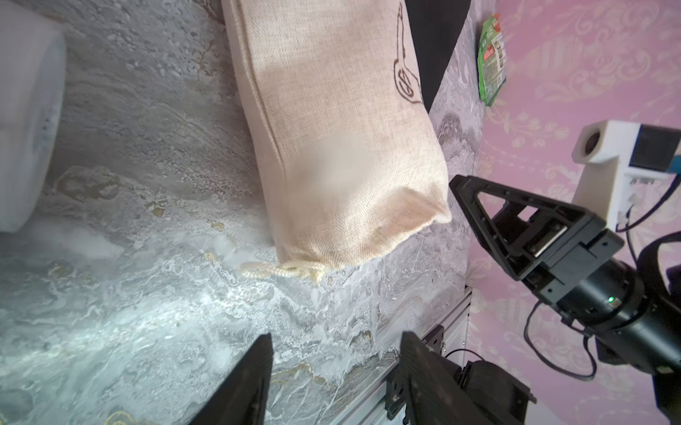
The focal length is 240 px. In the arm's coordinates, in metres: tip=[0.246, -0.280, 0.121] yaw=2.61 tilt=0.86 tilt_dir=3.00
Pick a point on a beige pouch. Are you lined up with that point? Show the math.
Beige pouch: at (353, 169)
Spot straight below the gripper: (225, 266)
Gap right in the image ≈ 0.041 m
Gap up in the image ≈ 0.064 m
Image right, in the arm's axes = (cos(yaw), sin(yaw)) = (cos(2.61), sin(2.61)) = (-0.862, 0.507)
Image up, in the arm's axes = (-sin(yaw), cos(yaw)) = (-0.507, -0.862)
Move = gap right × image right + gap up × image up = 0.041 × (-0.862, 0.507) + 0.064 × (-0.507, -0.862) = (-0.068, -0.034) m
Goal = tip + move = (0.246, -0.280) + (-0.068, -0.034) = (0.178, -0.314) m
Distance to move = √((-0.068)² + (-0.034)²) = 0.076 m
Lined up (within 0.02 m)? 0.076 ≥ 0.02, so no
